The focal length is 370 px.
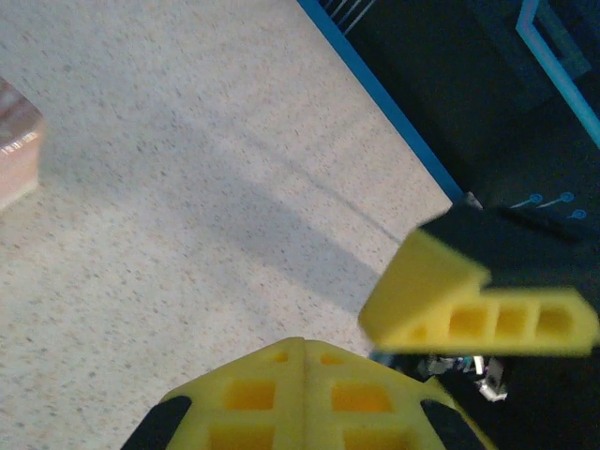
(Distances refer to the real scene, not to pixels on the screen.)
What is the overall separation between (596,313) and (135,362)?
289 mm

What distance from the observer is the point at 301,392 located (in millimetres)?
64

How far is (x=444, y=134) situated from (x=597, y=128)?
213 mm

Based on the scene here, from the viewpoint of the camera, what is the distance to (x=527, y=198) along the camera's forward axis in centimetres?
62.2

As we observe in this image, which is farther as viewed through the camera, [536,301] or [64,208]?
[64,208]

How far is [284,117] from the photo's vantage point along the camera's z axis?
0.47 metres

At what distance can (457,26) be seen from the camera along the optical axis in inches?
21.51

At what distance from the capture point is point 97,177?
1.033 ft

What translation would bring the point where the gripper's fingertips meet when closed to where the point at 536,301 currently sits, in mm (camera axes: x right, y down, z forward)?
(63, -13, 6)

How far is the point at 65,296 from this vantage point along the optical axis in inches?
10.65

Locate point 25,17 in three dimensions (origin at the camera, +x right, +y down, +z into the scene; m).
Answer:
(-0.250, -0.189, 0.330)

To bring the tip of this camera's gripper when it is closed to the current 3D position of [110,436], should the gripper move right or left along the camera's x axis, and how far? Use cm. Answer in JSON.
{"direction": "left", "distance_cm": 13.6}

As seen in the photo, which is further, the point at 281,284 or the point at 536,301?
the point at 281,284

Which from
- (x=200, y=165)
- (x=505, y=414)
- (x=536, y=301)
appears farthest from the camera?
(x=200, y=165)

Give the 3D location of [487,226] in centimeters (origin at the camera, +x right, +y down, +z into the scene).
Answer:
(6.3, 0.1, 12.2)

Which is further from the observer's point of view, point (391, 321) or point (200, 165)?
point (200, 165)

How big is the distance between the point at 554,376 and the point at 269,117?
0.40 metres

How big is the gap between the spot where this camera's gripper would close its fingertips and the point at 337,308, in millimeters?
326

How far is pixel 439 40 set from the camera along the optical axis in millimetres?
570

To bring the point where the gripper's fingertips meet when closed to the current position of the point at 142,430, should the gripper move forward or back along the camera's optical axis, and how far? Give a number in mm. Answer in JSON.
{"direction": "back", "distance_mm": 39}

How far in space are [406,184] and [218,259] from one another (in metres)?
0.34

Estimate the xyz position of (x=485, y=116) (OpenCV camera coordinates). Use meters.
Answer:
(0.303, -0.176, 0.592)

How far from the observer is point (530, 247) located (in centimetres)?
10.8

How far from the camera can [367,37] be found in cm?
62.9

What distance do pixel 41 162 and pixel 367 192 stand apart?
37.6cm

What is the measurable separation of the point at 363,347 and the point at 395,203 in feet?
0.73

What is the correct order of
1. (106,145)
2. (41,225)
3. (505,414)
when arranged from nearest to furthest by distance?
(505,414) → (41,225) → (106,145)
